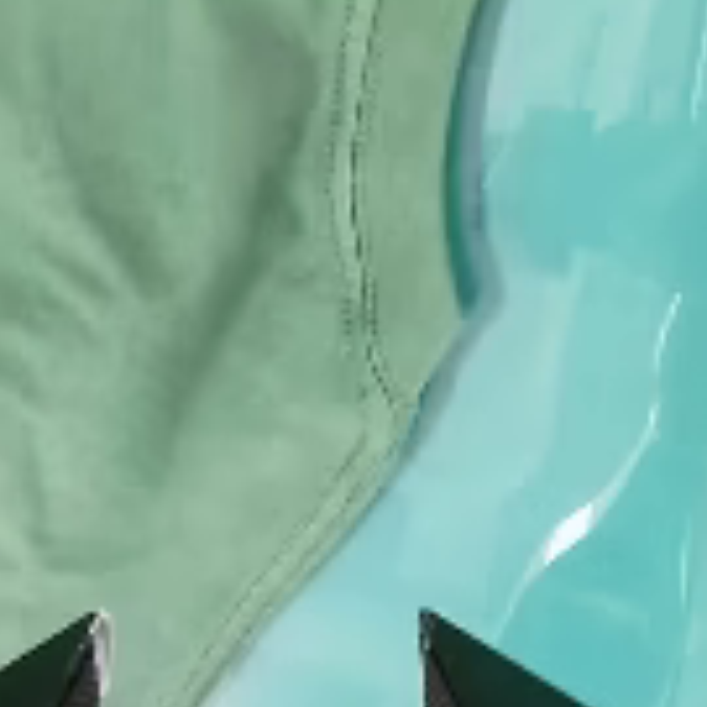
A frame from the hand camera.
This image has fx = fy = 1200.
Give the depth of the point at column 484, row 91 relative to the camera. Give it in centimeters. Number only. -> 24.4
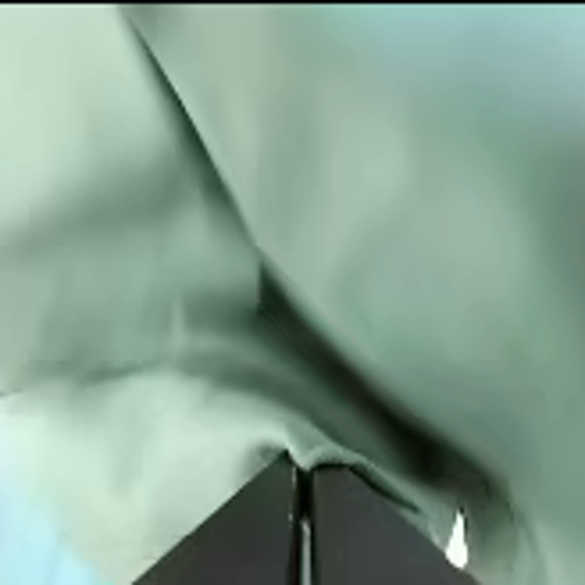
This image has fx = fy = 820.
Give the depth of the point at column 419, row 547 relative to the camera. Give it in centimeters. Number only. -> 11.8
